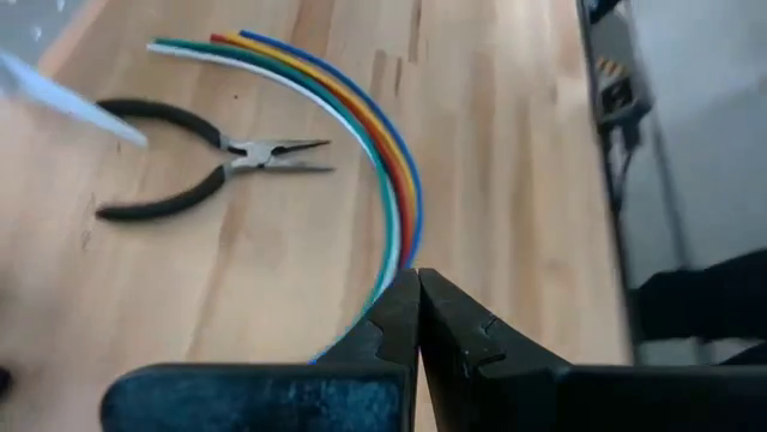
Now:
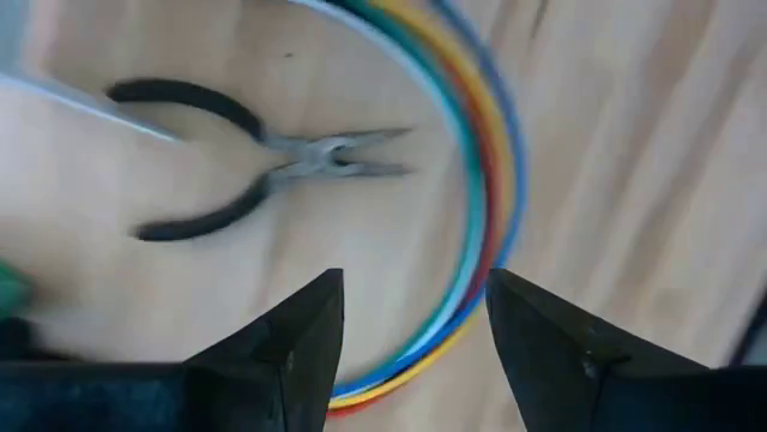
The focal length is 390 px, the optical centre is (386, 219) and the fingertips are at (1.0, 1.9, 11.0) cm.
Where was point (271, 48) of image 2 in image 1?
[223, 92]
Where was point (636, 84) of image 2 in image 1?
[470, 122]
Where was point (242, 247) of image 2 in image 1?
[200, 229]
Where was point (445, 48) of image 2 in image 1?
[343, 96]
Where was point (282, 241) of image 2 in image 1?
[234, 227]
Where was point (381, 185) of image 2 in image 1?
[311, 180]
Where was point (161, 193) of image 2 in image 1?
[127, 190]
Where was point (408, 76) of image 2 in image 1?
[321, 110]
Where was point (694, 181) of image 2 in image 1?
[531, 178]
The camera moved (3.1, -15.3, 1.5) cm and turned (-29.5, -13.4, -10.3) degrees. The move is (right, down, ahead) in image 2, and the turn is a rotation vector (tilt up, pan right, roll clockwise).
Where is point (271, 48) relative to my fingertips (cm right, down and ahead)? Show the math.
Match in image 1: (223, 92)
Lens distortion: small
Without the rotation = (223, 92) rotated by (29.5, 13.4, 10.3) degrees = (335, -215)
Shift in y = -215 - 48 = -263 px
Pixels from centre = -215 - 219 = -434 px
Depth = (focal length * move down - pixels from centre * move ahead) / shift = (390 * (-15.3) - (-434) * 1.5) / (-263) = (-5967 - (-651)) / (-263) = -5316 / (-263) = 20.2 cm
Right of the camera = (x - centre x) * depth / focal length = (271 - 386) * 20.2 / 390 = -6.0 cm
Down from the camera = (y - centre y) * depth / focal length = (48 - 219) * 20.2 / 390 = -8.9 cm
From the fingertips = (right, down, depth) - fingertips = (-6.0, -8.9, 20.2) - (1.0, 1.9, 11.0) = (-7.0, -10.8, 9.2) cm
Is that point where the fingertips would close? no
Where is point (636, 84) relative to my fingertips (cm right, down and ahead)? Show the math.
Match in image 1: (470, 122)
Lens distortion: small
Without the rotation = (470, 122) rotated by (29.5, 13.4, 10.3) degrees = (672, -141)
Shift in y = -141 - 84 = -225 px
Pixels from centre = -141 - 219 = -360 px
Depth = (focal length * move down - pixels from centre * move ahead) / shift = (390 * (-15.3) - (-360) * 1.5) / (-225) = (-5967 - (-540)) / (-225) = -5427 / (-225) = 24.1 cm
Right of the camera ~ 15.7 cm
Down from the camera ~ -8.4 cm
From the fingertips = (right, down, depth) - fingertips = (15.7, -8.4, 24.1) - (1.0, 1.9, 11.0) = (14.7, -10.3, 13.1) cm
Is that point where the fingertips would close? no
